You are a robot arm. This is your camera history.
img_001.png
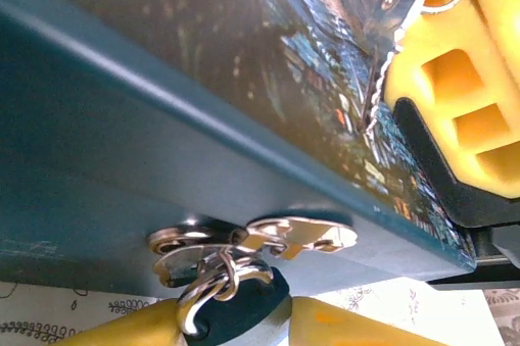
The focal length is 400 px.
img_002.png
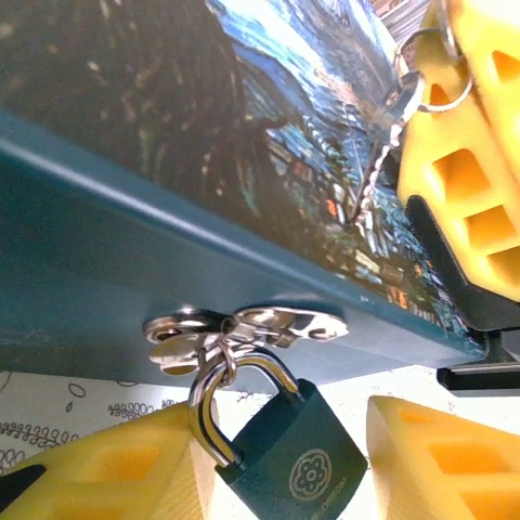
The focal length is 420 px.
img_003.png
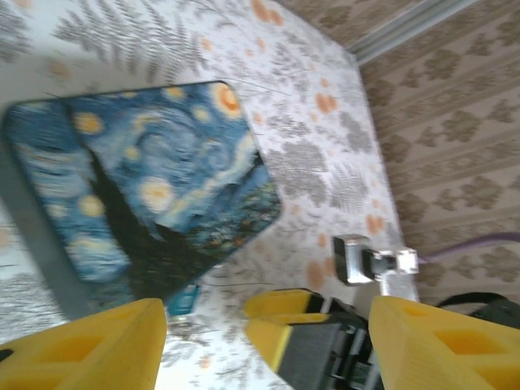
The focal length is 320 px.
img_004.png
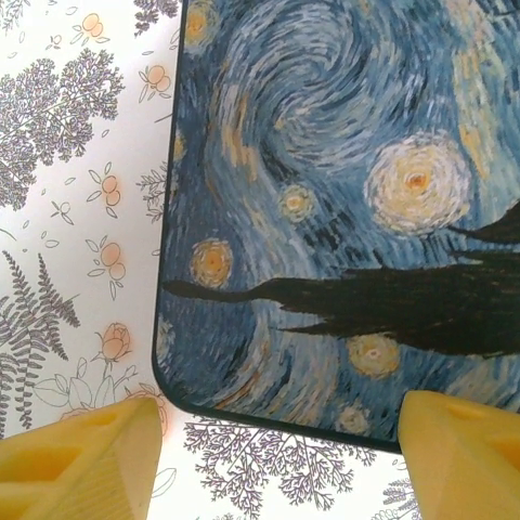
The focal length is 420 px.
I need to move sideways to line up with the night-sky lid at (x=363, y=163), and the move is 2 cm to the right.
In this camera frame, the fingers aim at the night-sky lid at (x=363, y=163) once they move up.
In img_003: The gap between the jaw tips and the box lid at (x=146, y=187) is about 13 cm.
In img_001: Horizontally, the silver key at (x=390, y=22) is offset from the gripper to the right.
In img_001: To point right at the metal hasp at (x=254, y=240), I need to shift 0 cm to the right and 3 cm up.
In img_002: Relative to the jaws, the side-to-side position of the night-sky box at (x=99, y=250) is 2 cm to the left.
